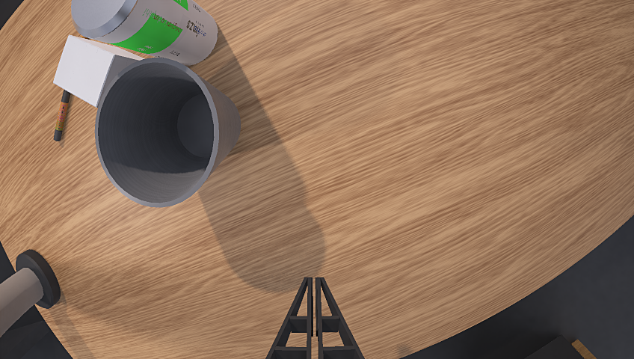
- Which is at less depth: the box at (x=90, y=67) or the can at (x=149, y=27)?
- the can
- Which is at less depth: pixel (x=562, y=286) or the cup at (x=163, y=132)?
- the cup at (x=163, y=132)
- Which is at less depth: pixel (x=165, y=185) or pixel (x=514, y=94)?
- pixel (x=165, y=185)
